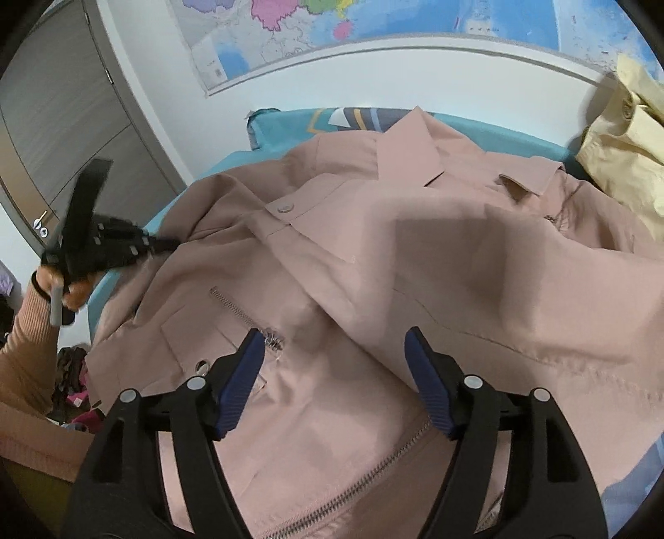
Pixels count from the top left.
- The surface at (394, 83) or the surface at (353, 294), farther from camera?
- the surface at (394, 83)
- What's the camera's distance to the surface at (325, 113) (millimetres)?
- about 376 millimeters
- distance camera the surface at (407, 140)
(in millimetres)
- about 232 millimeters
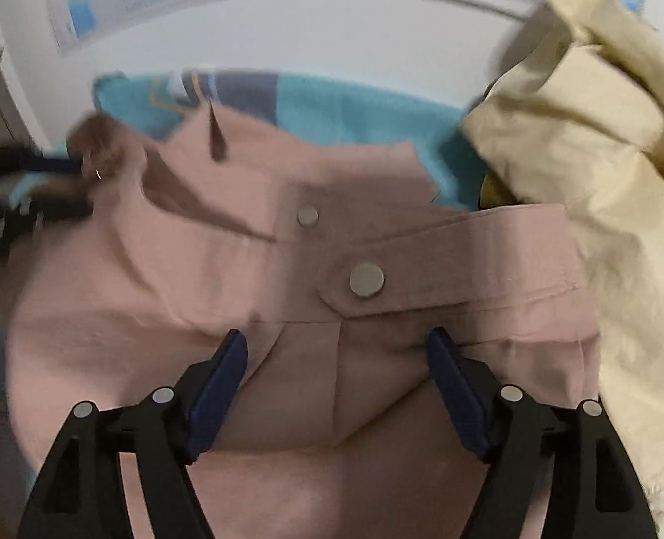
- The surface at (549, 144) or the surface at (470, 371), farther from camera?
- the surface at (549, 144)
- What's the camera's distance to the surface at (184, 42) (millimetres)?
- about 281 millimeters
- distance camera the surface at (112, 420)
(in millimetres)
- about 63 millimeters
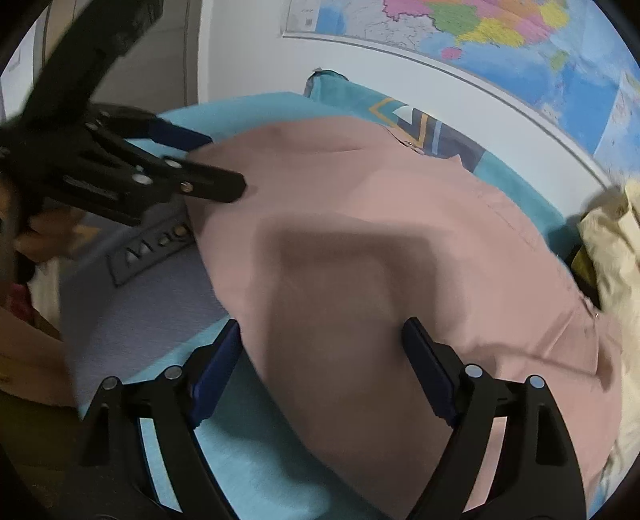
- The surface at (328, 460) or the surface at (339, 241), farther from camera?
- the surface at (339, 241)
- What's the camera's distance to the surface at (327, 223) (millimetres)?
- about 132 millimeters
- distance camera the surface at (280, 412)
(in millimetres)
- about 101 millimeters
